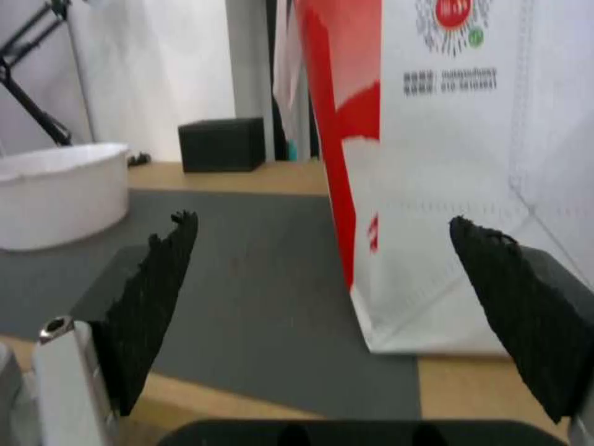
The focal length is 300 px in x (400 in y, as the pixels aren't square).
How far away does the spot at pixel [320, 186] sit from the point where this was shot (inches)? That's 26.4 inches.
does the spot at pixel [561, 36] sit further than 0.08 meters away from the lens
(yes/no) Yes.
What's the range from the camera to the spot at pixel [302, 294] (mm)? It's about 359 millimeters away.
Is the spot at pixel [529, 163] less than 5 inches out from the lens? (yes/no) No.
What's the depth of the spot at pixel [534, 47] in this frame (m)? That's 0.191 meters.
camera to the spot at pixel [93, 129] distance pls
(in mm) The camera is 1030 millimeters from the spot at pixel [93, 129].
